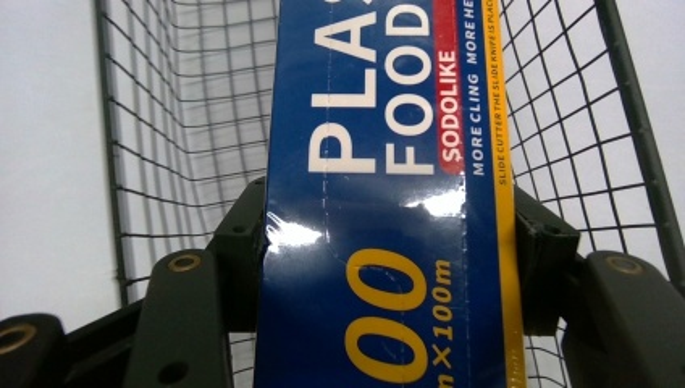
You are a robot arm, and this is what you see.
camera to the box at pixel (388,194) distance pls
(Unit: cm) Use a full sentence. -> From the viewpoint of this photo, the box at pixel (388,194) is 7.6 cm away.
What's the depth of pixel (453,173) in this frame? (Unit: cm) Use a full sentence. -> The depth of pixel (453,173) is 7.6 cm.
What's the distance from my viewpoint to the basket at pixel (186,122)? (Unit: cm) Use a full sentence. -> From the lens, the basket at pixel (186,122) is about 17.9 cm away.
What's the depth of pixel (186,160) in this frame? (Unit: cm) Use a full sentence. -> Pixel (186,160) has a depth from the camera of 17.6 cm.
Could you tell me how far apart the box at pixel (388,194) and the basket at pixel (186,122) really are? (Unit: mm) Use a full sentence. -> The box at pixel (388,194) and the basket at pixel (186,122) sit about 142 mm from each other.
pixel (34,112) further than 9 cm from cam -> yep
